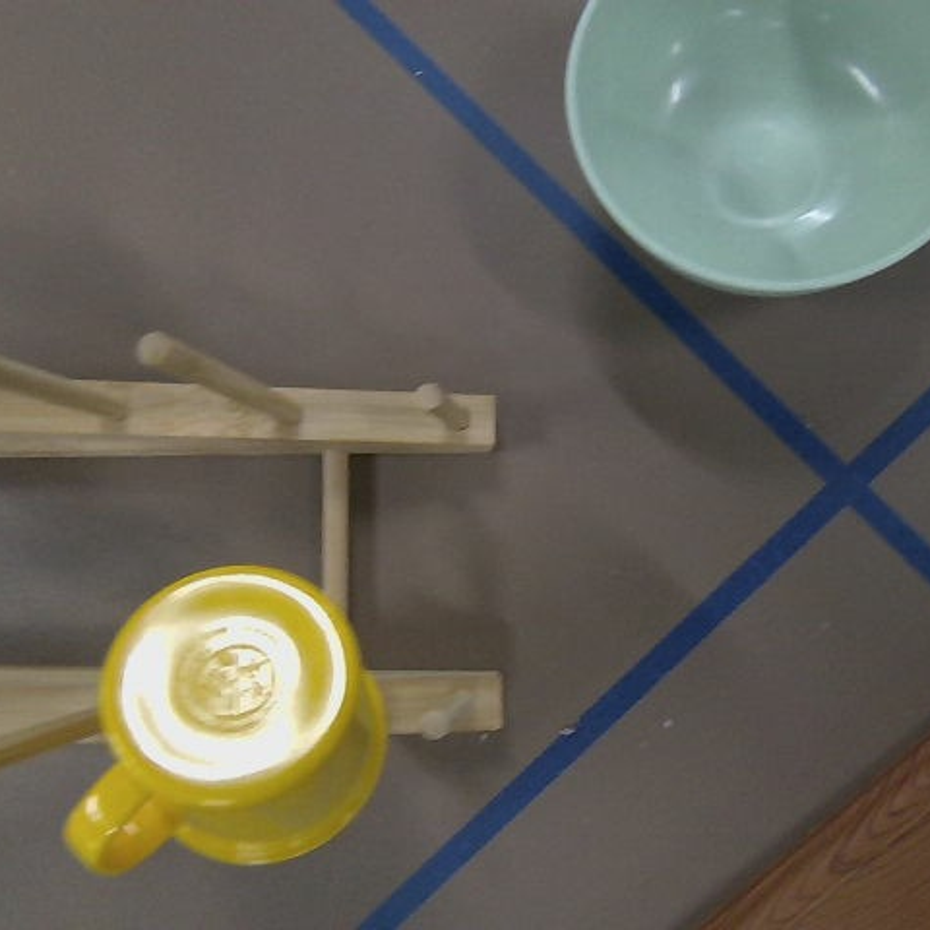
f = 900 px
> Ignore everything else; how wide is the yellow cup at [239, 698]?
approximately 7.6cm
> Which sits closer to the camera, the yellow cup at [239, 698] or the pale green round bowl at [781, 146], in this frame?
the yellow cup
> Please compute the straight-line distance between the pale green round bowl at [781, 146] and the yellow cup at [239, 698].
approximately 25.5cm
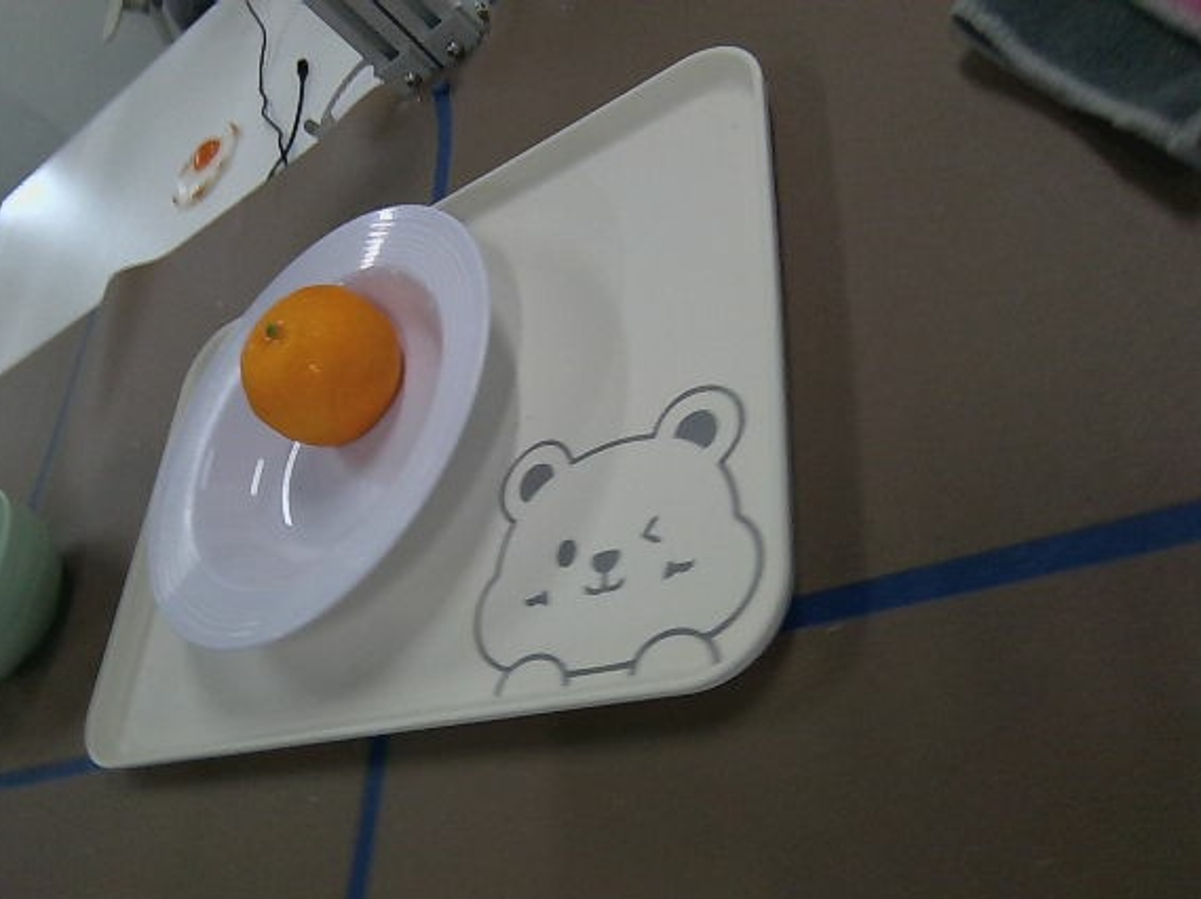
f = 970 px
> Ignore everything else; how wide is the orange at [321, 359]?
approximately 6.6cm
